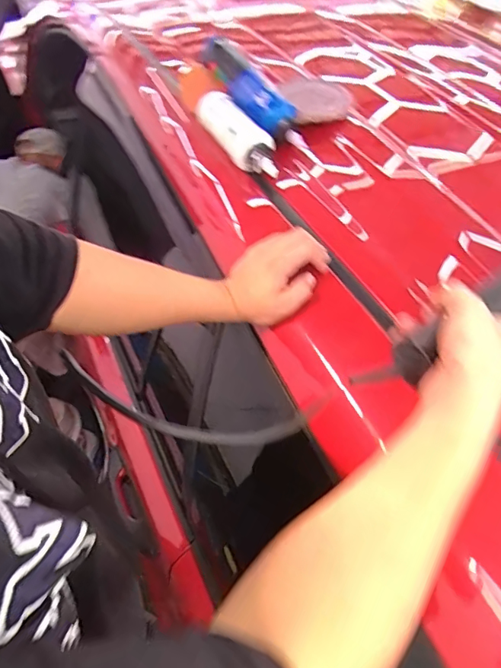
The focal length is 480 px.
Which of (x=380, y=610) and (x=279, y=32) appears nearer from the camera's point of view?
(x=380, y=610)

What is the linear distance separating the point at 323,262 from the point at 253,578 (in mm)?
410

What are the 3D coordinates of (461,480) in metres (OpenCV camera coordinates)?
(0.135, 0.094, 0.308)

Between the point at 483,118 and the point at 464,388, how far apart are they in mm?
1827

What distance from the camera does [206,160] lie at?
0.87 metres

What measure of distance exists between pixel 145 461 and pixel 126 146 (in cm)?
67.3

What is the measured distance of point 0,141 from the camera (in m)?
2.04

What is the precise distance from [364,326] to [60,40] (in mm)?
2294

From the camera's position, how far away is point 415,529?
287 mm

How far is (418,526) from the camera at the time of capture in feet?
0.94

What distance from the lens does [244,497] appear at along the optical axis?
105.7cm

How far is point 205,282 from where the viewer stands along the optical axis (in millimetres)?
568

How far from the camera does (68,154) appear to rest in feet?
6.50

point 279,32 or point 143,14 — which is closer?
point 143,14

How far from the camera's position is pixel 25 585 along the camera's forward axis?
0.21 meters

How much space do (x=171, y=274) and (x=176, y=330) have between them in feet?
2.32

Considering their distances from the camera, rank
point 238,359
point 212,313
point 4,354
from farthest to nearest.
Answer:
point 238,359, point 212,313, point 4,354

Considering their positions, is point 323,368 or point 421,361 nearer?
point 421,361

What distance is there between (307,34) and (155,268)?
152.9 centimetres

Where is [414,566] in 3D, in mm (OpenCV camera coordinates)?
(92, 130, 271)

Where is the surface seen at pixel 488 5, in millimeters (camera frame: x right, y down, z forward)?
(733, -1012, 1489)

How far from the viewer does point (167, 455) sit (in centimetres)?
96.6

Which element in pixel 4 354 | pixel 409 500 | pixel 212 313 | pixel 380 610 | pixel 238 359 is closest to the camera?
pixel 380 610
